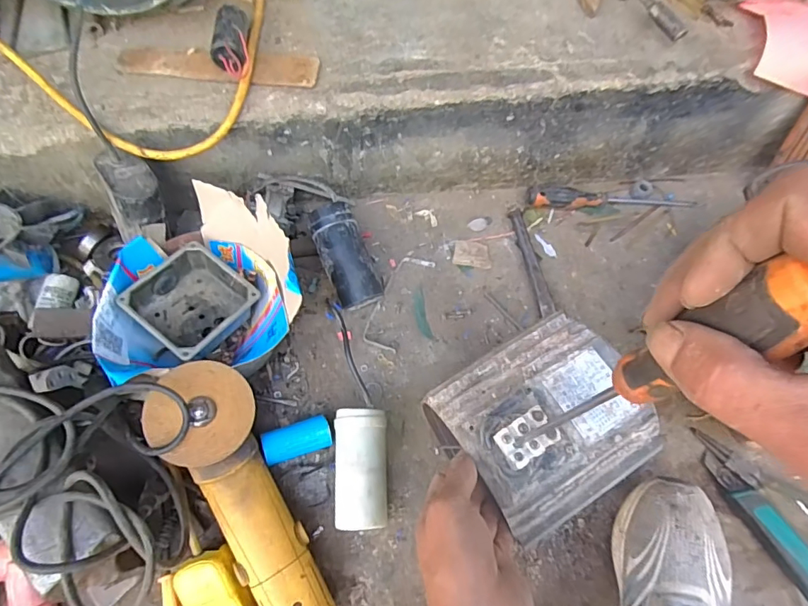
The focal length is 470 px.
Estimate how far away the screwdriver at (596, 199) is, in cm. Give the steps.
Opposite edges: (525, 196), (695, 203)
True size across the line of sight ≈ 23.9 cm
Size in the image = √((695 - 525)² + (203 - 196)²) = 170 px
Depth = focal length × true size / size in the image = 470 × 23.9 / 170 = 66.1 cm
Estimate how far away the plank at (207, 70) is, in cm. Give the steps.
Opposite edges: (117, 61), (319, 71)
True size across the line of sight ≈ 21.7 cm
Size in the image = √((319 - 117)² + (71 - 61)²) = 202 px
Depth = focal length × true size / size in the image = 470 × 21.7 / 202 = 50.5 cm
